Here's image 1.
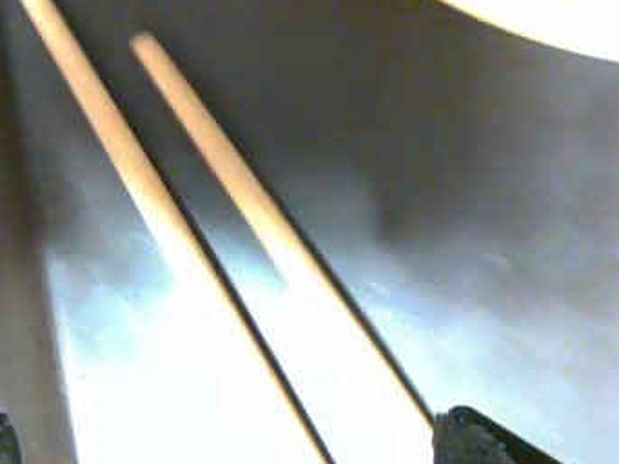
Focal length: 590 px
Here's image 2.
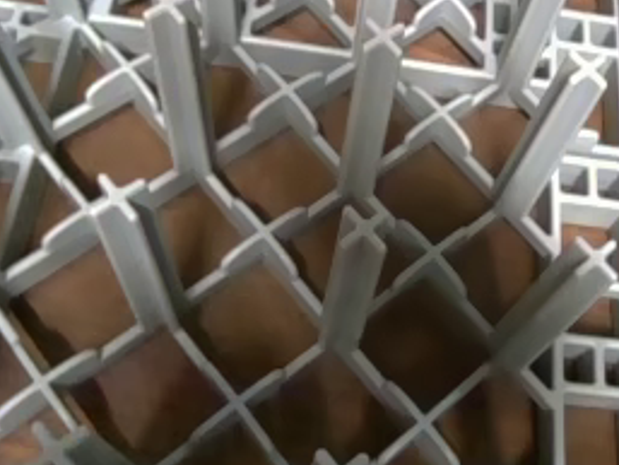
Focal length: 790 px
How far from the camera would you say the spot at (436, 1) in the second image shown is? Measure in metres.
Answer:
Approximately 0.29 m.
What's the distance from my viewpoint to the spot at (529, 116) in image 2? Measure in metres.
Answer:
0.30 m.
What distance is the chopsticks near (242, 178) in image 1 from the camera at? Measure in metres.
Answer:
Estimated at 0.12 m.
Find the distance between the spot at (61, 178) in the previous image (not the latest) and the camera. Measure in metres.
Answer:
About 0.12 m.
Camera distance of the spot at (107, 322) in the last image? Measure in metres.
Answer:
Somewhere near 0.26 m.
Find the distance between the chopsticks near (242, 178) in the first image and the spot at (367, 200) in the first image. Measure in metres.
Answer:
About 0.03 m apart.
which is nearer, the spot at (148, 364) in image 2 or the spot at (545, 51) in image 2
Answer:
The nearer one is the spot at (148, 364) in image 2.
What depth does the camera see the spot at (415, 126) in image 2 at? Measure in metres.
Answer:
0.27 m, roughly.
